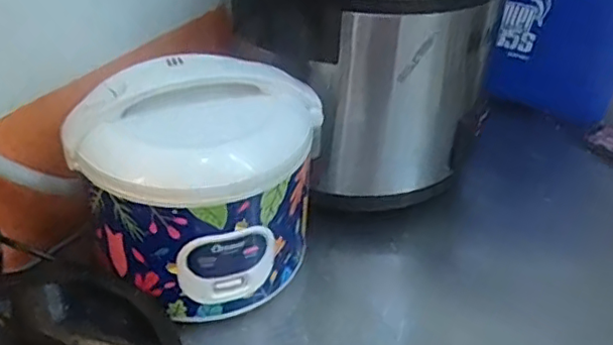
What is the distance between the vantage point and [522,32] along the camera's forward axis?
1003mm

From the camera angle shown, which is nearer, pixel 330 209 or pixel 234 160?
pixel 234 160

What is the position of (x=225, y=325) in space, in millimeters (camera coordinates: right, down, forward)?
(-90, 170, 682)

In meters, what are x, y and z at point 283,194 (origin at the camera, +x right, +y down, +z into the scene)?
(-0.023, 0.022, 0.621)

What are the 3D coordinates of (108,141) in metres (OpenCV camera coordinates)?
(-0.196, -0.030, 0.607)

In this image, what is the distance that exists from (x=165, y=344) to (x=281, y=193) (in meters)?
0.183

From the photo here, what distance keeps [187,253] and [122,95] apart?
17.2cm

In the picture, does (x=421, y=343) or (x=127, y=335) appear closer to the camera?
(x=127, y=335)

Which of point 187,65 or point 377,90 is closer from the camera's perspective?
point 187,65

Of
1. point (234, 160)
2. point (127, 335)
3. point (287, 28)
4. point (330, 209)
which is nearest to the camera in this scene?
point (127, 335)

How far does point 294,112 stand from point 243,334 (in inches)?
10.08

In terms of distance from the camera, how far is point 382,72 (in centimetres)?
80.5

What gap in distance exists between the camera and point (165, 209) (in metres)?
0.575

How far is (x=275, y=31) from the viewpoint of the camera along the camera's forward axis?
73.6cm

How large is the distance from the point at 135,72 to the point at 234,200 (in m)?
0.200

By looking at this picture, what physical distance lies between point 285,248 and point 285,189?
80mm

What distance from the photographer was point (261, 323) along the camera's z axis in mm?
705

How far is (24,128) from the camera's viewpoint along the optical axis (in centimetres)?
66.8

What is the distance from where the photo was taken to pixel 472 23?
74.1 centimetres

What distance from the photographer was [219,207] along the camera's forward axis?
58.4 centimetres

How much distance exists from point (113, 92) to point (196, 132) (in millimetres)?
92

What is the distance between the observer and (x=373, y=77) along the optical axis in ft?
2.636

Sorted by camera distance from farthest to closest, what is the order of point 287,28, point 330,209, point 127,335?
point 330,209, point 287,28, point 127,335
